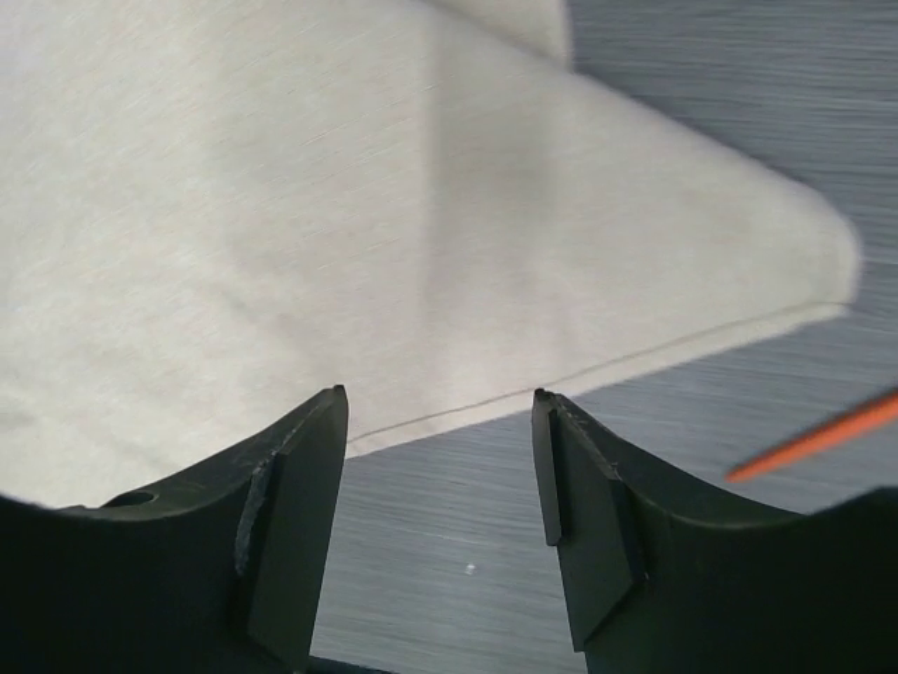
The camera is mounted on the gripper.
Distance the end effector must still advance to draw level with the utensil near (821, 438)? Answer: 1.5in
